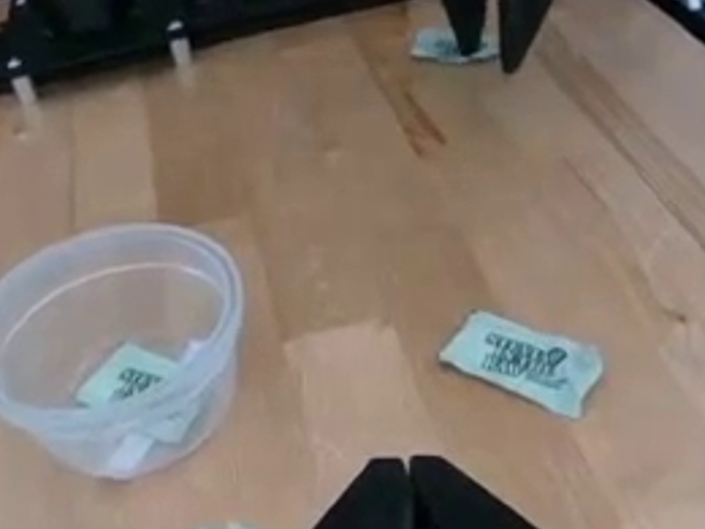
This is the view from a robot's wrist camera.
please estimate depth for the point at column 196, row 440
~32.2 cm
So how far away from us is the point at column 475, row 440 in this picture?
~31.9 cm
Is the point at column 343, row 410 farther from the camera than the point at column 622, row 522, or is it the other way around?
the point at column 343, row 410
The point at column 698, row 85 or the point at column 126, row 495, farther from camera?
the point at column 698, row 85
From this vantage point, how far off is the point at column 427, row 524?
~8.5 cm
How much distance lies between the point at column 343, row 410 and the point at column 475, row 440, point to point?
~5.3 cm
